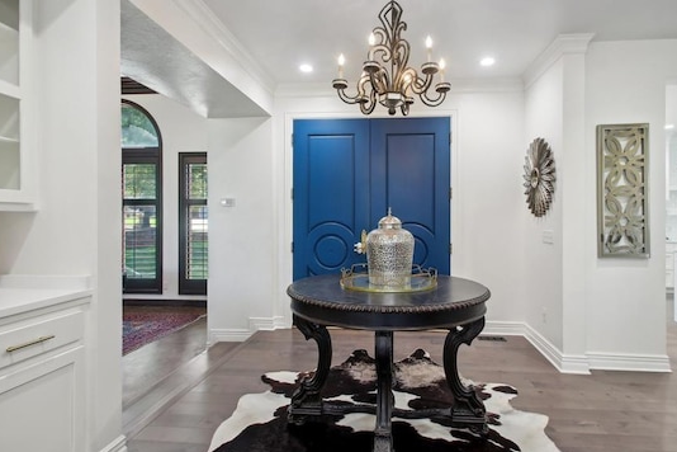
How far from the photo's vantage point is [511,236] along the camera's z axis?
3.85m

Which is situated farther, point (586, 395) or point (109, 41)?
point (586, 395)

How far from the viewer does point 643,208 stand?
2905 mm

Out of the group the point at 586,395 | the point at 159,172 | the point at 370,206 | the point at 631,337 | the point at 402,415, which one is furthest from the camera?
the point at 159,172

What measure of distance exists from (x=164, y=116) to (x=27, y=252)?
4610 mm

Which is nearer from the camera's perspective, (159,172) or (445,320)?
(445,320)

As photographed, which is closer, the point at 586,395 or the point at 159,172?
the point at 586,395

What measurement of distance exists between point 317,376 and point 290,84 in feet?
9.89

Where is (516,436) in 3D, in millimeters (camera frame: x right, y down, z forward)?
(928, 1089, 1982)

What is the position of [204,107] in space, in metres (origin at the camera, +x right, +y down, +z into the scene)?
(-1.29, -1.15, 3.75)

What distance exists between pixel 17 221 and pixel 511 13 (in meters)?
3.07

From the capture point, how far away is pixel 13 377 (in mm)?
1395

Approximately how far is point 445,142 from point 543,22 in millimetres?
1421

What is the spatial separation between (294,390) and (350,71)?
110 inches

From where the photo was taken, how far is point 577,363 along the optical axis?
2895mm

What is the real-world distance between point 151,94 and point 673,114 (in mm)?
7266

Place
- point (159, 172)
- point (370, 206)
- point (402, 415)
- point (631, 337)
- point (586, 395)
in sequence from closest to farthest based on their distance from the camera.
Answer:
point (402, 415) → point (586, 395) → point (631, 337) → point (370, 206) → point (159, 172)

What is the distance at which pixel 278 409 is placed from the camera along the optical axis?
231cm

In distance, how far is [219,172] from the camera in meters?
4.14

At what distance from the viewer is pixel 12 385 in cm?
139

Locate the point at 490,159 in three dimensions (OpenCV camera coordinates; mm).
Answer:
(1551, -681, 3863)

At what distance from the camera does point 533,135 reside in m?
3.55

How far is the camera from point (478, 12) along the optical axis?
253cm
